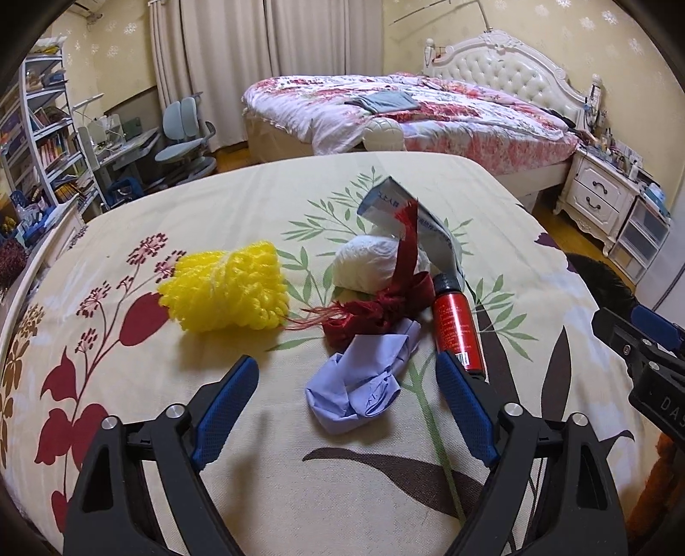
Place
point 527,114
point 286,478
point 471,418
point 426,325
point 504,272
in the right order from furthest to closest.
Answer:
1. point 527,114
2. point 504,272
3. point 426,325
4. point 286,478
5. point 471,418

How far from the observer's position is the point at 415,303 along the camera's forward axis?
140 millimetres

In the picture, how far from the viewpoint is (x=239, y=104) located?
2.018 meters

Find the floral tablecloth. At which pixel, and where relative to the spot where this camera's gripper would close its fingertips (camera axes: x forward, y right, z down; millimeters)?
(300, 201), offset (129, -45, -124)

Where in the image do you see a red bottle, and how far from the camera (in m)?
(457,324), 0.129 m

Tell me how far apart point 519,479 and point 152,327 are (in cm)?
22.4

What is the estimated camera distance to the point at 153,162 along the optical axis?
182.3cm

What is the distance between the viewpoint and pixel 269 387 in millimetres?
131

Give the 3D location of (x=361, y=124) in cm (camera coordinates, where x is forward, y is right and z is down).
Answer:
(54.1, 4.1, -39.1)

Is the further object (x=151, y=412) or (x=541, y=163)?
(x=541, y=163)

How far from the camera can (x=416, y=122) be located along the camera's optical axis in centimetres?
57.9

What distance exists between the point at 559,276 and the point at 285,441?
25.2 centimetres

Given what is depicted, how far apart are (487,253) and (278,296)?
6.71 inches

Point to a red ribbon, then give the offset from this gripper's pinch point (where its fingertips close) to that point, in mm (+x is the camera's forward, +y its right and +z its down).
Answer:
(384, 300), offset (2, 21, -28)

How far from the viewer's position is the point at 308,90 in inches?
40.45

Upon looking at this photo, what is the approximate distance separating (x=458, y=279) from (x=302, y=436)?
14.0cm

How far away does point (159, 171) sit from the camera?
1.920 meters

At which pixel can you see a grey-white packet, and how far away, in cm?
(433, 234), 15.4 cm

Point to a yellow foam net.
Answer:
(226, 291)

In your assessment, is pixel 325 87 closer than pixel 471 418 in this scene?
No

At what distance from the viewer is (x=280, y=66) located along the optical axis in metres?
1.899

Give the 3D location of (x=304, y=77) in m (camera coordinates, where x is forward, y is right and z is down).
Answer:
(1.502, -0.299, -1.592)

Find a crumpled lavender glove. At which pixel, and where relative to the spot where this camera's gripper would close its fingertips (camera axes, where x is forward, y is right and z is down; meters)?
(354, 384), offset (-0.015, 0.005, 0.010)
